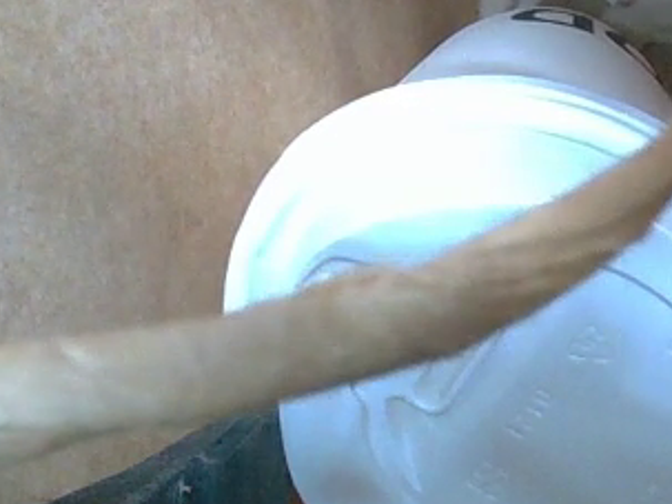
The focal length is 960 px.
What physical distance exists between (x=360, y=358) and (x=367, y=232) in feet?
0.063

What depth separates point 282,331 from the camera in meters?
0.147

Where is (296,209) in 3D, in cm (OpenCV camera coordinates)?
(-0.5, -0.6, 14.6)

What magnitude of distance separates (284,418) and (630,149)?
0.221 ft

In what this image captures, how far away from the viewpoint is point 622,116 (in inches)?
5.39

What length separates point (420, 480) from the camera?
15.2cm

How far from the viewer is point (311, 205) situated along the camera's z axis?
14.6cm

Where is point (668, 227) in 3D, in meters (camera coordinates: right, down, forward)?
(0.048, -0.004, 0.133)

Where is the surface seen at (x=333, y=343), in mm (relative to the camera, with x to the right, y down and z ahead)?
(0, 14, 146)

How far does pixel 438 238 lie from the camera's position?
0.142 m

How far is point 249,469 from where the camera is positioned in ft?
0.428

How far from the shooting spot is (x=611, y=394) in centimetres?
14.0

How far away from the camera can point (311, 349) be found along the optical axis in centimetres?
14.6

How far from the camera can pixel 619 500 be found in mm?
145
